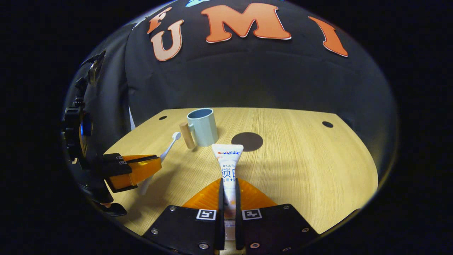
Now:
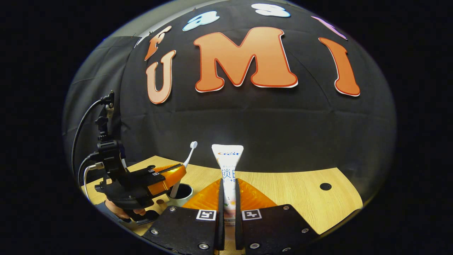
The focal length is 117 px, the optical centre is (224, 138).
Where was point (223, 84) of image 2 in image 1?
[231, 36]
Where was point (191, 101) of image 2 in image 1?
[201, 50]
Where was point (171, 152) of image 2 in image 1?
[182, 100]
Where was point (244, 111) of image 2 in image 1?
[249, 55]
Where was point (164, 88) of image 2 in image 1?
[174, 46]
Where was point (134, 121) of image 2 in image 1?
[141, 82]
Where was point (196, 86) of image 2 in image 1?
[207, 39]
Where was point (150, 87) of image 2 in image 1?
[157, 49]
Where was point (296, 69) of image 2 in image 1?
[289, 29]
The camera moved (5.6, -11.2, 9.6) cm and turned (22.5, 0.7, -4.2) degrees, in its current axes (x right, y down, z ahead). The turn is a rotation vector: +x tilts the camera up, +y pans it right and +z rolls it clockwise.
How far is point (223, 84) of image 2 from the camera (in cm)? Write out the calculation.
In image 1: (231, 36)
Lens distortion: too large to triangulate
Estimated depth: about 38.3 cm
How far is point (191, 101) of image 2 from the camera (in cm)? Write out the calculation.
In image 1: (201, 50)
Lens distortion: too large to triangulate
Estimated depth: about 46.3 cm
